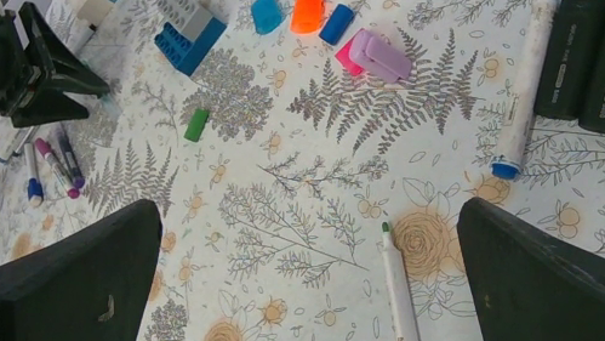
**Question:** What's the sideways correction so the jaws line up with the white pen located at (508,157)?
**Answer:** 113 millimetres right.

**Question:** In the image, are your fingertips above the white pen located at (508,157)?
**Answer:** No.

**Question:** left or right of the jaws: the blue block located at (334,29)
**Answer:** Right.

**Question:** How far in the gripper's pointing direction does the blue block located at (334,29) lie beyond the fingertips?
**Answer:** Around 256 millimetres.

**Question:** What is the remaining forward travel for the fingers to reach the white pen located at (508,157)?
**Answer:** Around 104 millimetres.

